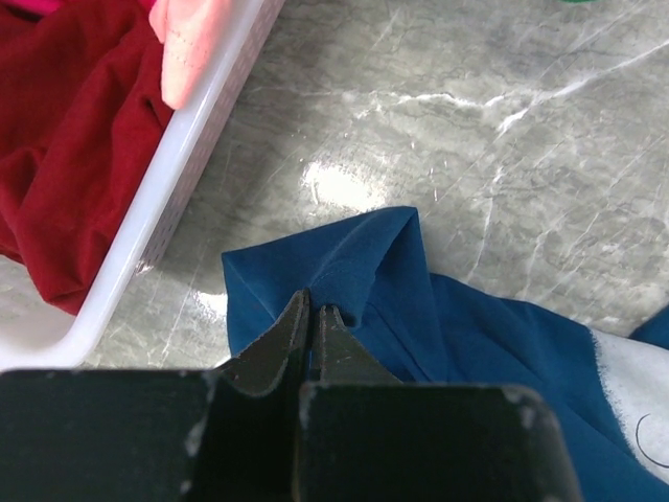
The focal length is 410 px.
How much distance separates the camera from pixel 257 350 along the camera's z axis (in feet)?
0.299

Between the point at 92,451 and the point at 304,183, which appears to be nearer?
the point at 92,451

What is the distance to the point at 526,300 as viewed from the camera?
25.6 centimetres

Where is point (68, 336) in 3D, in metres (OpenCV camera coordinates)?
(-0.116, 0.036, 0.178)

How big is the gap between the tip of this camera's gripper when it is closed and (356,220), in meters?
0.111

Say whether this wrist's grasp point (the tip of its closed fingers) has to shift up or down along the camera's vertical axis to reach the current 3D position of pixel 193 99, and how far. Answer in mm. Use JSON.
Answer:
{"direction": "up", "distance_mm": 77}

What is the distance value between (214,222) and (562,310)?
231mm

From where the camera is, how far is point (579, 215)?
0.813 feet

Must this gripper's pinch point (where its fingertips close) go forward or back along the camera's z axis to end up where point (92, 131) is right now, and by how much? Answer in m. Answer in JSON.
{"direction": "forward", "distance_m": 0.025}

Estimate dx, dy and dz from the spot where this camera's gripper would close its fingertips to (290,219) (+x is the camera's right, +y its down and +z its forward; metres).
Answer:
(-0.022, -0.040, 0.120)

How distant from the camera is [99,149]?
0.576 ft

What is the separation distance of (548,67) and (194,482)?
0.284m

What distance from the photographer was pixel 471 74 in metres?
0.249

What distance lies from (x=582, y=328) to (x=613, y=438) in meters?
0.067

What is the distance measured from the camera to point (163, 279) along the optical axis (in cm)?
28.3

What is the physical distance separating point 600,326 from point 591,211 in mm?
72

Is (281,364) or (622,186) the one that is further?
(622,186)

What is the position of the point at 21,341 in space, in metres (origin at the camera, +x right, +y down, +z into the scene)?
(-0.144, 0.040, 0.186)

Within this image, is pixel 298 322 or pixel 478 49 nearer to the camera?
pixel 298 322

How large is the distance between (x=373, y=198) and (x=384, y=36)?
101 mm

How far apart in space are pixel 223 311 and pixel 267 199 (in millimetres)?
82

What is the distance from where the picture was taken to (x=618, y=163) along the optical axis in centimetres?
24.3

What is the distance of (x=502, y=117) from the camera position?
249mm

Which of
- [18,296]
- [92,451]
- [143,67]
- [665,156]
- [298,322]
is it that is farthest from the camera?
[665,156]

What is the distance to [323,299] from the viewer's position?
13.6 cm

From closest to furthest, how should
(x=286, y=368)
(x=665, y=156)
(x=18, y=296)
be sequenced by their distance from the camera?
1. (x=286, y=368)
2. (x=18, y=296)
3. (x=665, y=156)

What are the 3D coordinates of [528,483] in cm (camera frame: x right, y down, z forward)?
(1.4, 1.6, 2.9)
